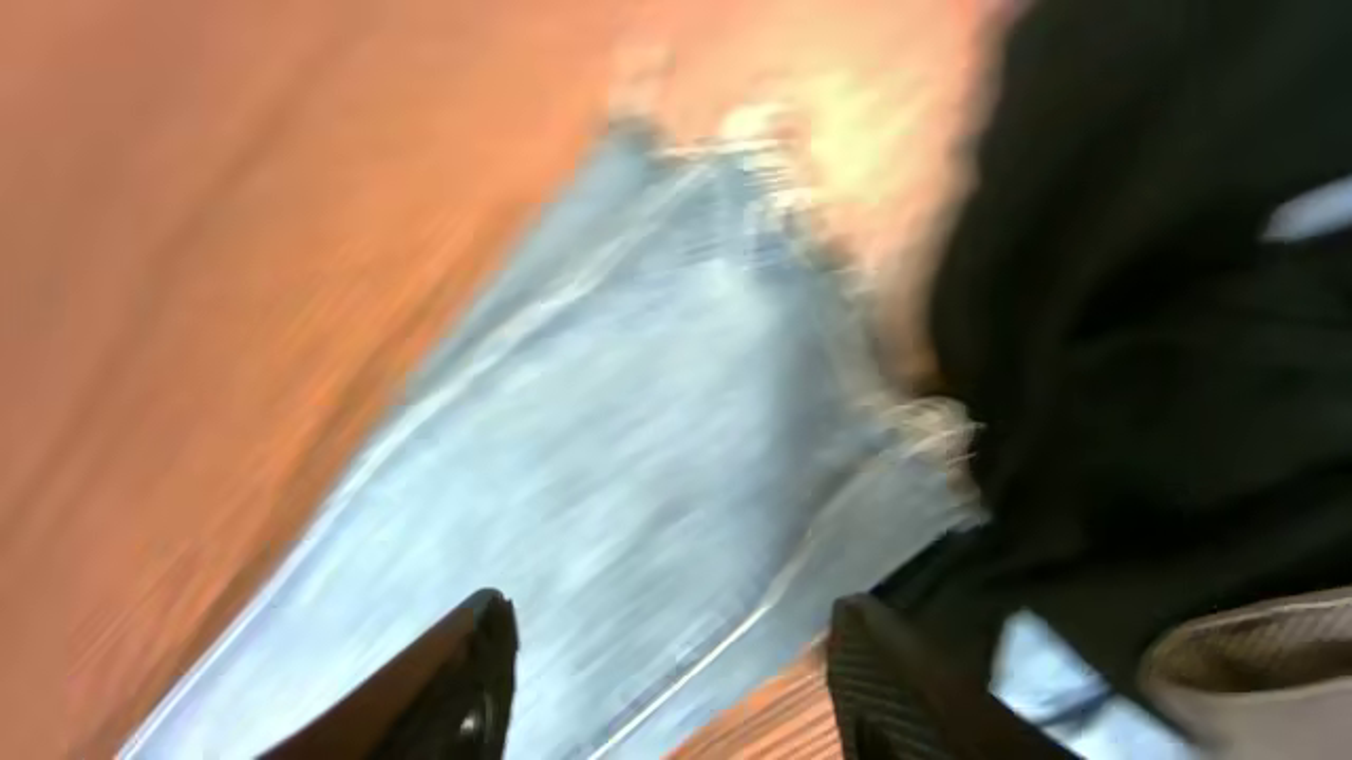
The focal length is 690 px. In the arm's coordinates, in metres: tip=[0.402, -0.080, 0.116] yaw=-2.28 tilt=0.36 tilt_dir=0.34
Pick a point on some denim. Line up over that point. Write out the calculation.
Denim: pixel (641, 463)
Going straight down, the gripper lands at: (798, 393)
Gap right in the image ~ -0.052 m
Gap up in the image ~ -0.030 m
Image right, in the arm's axes = (cos(yaw), sin(yaw)) = (cos(-2.28), sin(-2.28)) = (-0.651, -0.759)
Image up, in the arm's axes = (-sin(yaw), cos(yaw)) = (0.759, -0.651)
Move = gap right * image right + gap up * image up = -0.052 * (-0.651, -0.759) + (-0.030) * (0.759, -0.651) = (0.011, 0.059) m
Goal = tip + move = (0.402, -0.080) + (0.011, 0.059) = (0.413, -0.021) m
Distance to move = sqrt(0.011**2 + 0.059**2) = 0.060 m
Already lined up (within 0.02 m)? 0.060 >= 0.02, so no
